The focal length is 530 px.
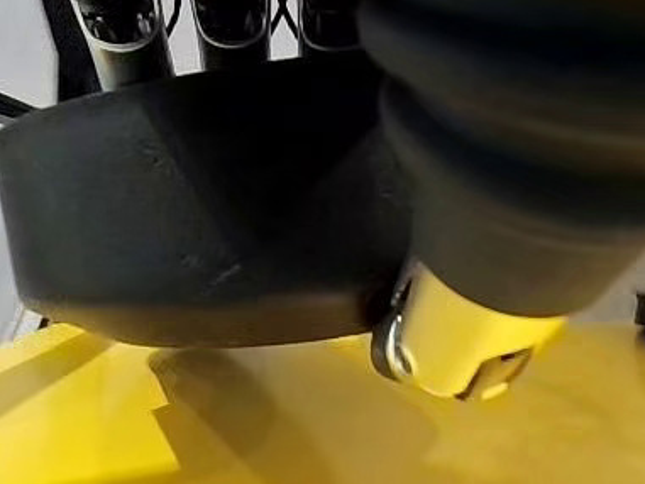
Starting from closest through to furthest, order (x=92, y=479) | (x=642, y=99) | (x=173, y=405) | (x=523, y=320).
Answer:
1. (x=642, y=99)
2. (x=523, y=320)
3. (x=92, y=479)
4. (x=173, y=405)

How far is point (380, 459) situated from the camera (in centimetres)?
13.5

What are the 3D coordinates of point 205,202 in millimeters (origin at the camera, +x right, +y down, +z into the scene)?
(-22, -7, 98)

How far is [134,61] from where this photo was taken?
13.1cm

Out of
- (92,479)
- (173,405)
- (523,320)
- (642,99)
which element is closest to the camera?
(642,99)

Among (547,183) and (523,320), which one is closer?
(547,183)

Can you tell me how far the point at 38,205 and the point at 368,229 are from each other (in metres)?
0.068

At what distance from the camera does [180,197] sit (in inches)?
3.89

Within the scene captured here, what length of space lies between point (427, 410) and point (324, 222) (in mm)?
99

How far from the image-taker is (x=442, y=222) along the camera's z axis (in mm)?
75

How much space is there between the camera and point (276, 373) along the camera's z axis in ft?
0.642

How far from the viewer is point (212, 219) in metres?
0.098

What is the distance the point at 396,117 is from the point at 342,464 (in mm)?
93

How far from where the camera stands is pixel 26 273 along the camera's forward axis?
11.1cm

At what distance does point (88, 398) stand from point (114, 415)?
1.7cm

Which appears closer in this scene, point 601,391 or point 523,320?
point 523,320

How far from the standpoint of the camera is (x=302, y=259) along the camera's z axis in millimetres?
97

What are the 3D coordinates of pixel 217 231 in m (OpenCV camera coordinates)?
(-0.020, -0.002, 0.098)

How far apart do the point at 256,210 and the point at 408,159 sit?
36 mm

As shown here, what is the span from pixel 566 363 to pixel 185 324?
8.01 inches

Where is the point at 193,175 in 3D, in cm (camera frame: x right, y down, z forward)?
(-2.4, -1.3, 9.9)

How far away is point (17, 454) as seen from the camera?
12.6 centimetres
